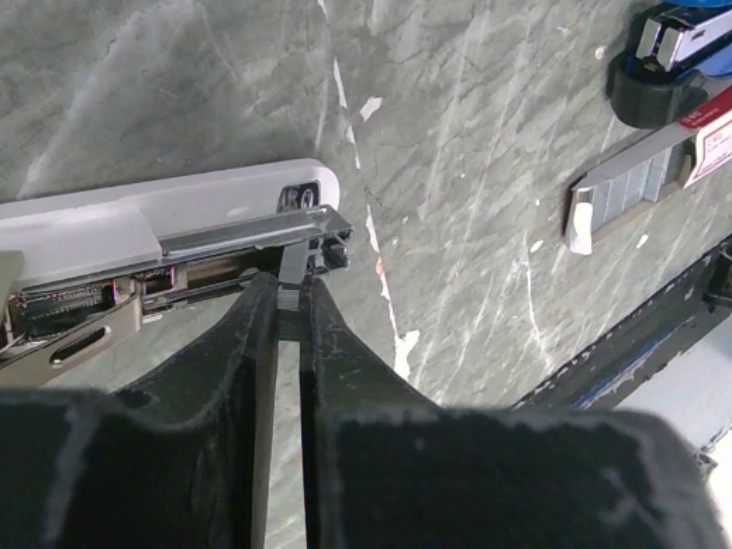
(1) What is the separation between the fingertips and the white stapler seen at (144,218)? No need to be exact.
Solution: approx. 40 millimeters
